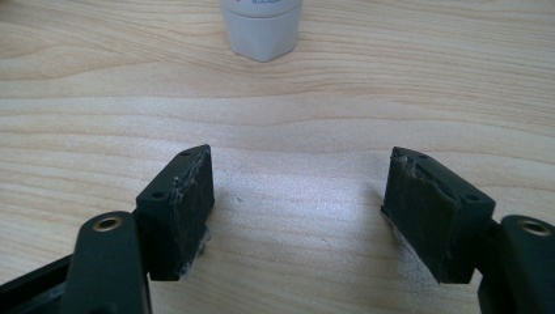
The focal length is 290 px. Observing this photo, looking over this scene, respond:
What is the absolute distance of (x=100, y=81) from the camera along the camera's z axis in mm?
134

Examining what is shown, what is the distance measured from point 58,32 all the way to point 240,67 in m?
0.10

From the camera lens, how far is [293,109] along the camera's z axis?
5.00 inches

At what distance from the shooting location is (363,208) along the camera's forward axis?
0.347 ft

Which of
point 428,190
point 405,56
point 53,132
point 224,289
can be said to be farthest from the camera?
point 405,56

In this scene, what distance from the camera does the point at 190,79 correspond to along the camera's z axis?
0.14 metres

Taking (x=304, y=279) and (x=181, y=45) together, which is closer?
(x=304, y=279)

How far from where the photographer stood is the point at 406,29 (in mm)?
154

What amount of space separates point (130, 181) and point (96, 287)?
0.07 meters

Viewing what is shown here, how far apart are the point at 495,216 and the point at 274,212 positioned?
8.3 cm

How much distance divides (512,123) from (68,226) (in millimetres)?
185

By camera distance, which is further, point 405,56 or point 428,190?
point 405,56

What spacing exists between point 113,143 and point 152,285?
0.06 meters

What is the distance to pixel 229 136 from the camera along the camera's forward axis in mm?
120

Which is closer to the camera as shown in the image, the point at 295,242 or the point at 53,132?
the point at 295,242

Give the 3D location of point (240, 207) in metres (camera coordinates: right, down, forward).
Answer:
(-0.014, 0.019, 0.106)

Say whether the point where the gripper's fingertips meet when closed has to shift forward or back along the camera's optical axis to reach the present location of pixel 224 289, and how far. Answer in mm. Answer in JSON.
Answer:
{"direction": "back", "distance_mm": 20}

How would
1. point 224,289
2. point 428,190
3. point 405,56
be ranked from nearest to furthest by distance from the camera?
point 428,190 → point 224,289 → point 405,56

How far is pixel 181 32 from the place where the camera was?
5.95 inches

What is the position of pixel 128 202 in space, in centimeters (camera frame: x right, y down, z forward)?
(-5.5, 1.7, 10.6)

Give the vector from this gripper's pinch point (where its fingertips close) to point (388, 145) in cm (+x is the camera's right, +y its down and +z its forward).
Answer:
(3.8, -1.1, 0.6)

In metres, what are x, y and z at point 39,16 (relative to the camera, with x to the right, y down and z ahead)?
(-0.132, -0.078, 0.158)

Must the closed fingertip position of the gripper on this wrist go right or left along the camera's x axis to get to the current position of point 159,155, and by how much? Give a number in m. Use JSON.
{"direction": "left", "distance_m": 0.057}

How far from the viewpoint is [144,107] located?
12.7cm

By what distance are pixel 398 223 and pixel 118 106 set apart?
124 mm

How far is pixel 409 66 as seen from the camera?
0.14 m

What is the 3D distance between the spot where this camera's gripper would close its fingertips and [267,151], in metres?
0.02
